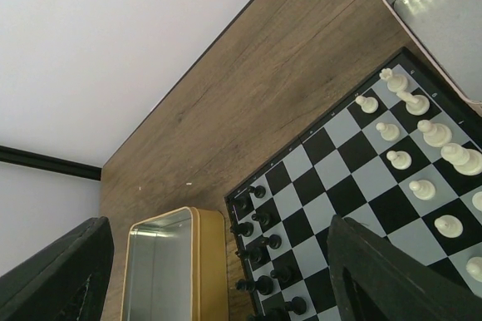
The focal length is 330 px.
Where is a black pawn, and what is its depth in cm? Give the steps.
Location: (296, 304)
Edges: (285, 306), (307, 306)
Apparent size = 307 - 285 = 22 px
Physical size: about 2.1 cm
Depth = focal length * physical size / apparent size = 330 * 2.1 / 22 = 31.5 cm
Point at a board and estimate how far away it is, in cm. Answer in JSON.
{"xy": [335, 170], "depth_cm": 32.9}
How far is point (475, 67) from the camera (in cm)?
26.8
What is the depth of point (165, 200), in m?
0.597
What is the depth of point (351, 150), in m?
0.321
